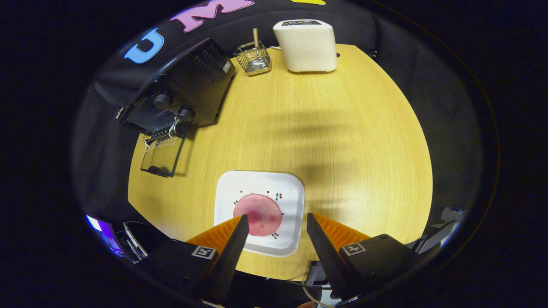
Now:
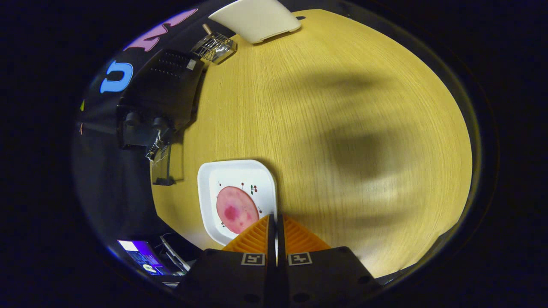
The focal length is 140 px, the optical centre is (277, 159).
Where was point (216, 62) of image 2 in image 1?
[248, 74]
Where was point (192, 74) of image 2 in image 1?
[223, 76]
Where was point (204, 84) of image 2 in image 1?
[231, 91]
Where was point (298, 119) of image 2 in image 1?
[318, 151]
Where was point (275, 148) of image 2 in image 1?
[297, 167]
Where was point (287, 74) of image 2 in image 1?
[316, 114]
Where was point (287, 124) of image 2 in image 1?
[310, 153]
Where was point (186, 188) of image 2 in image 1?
[187, 184]
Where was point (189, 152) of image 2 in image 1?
[201, 151]
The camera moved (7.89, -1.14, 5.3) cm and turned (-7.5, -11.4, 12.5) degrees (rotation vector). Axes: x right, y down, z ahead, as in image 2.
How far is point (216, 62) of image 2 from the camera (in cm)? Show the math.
Same point in image 1: (248, 74)
Lens distortion: too large to triangulate
Depth by eye ~ 26.4 cm
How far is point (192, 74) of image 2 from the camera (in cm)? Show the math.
Same point in image 1: (223, 76)
Lens distortion: too large to triangulate
Depth by eye ~ 25.6 cm
